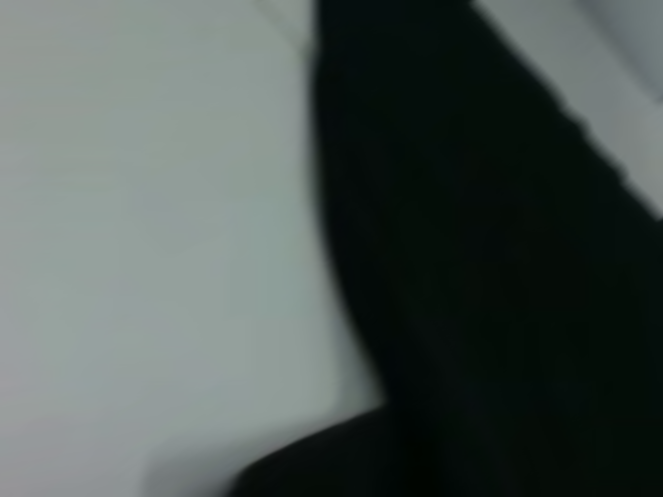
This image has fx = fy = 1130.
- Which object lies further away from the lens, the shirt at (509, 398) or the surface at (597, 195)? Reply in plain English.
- Of the shirt at (509, 398) and the surface at (597, 195), the one sitting further away is the surface at (597, 195).
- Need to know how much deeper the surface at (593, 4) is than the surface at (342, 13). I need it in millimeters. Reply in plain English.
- From the camera, the surface at (593, 4) is more distant than the surface at (342, 13) by 576 millimetres.
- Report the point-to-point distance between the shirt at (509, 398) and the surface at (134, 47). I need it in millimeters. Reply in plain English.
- Measured point to point, the shirt at (509, 398) and the surface at (134, 47) are 177 millimetres apart.
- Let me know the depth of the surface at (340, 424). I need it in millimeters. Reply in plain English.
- The camera sees the surface at (340, 424) at a depth of 293 millimetres.
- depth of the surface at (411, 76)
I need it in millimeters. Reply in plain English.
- The range from the camera to the surface at (411, 76) is 482 millimetres.
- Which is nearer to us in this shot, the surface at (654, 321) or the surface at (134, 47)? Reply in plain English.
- Looking at the surface at (654, 321) and the surface at (134, 47), the camera sits closer to the surface at (134, 47).
